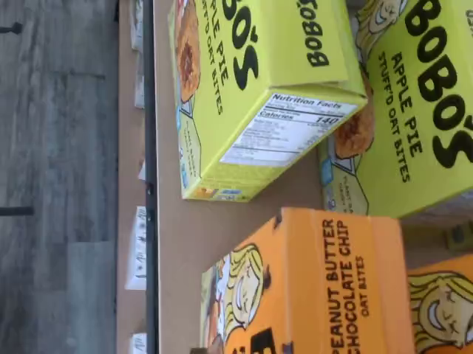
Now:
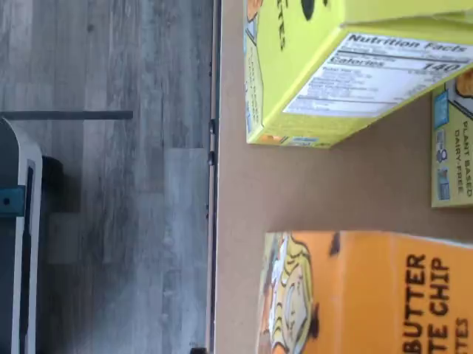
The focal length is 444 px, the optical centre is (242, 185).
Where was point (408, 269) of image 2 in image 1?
[323, 228]
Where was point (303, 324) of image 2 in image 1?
[256, 290]
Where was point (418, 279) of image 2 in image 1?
[330, 234]
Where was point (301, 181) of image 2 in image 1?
[228, 228]
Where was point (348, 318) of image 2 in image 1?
[291, 262]
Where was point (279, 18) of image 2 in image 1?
[216, 93]
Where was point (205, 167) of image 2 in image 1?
[111, 259]
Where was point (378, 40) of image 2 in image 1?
[290, 98]
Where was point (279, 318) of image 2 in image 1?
[231, 313]
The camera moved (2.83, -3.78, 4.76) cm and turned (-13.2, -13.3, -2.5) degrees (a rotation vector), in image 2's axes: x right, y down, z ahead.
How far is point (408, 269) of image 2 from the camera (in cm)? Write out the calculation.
In image 1: (323, 228)
Lens distortion: small
Without the rotation = (323, 228) rotated by (13.2, 13.3, 2.5) degrees = (437, 130)
Parallax in y = 130 - 269 = -139 px
Pixels from centre = 130 - 185 = -55 px
Depth = (focal length × move down - pixels from centre × move ahead) / parallax = (444 × (-3.78) - (-55) × 4.76) / (-139) = (-1678.32 - (-261.8)) / (-139) = -1416.52 / (-139) = 10.2 cm
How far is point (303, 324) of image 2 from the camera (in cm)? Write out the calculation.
In image 1: (256, 290)
Lens distortion: small
Without the rotation = (256, 290) rotated by (13.2, 13.3, 2.5) degrees = (358, 190)
Parallax in y = 190 - 324 = -134 px
Pixels from centre = 190 - 185 = 5 px
Depth = (focal length × move down - pixels from centre × move ahead) / parallax = (444 × (-3.78) - 5 × 4.76) / (-134) = (-1678.32 - 23.8) / (-134) = -1702.12 / (-134) = 12.7 cm
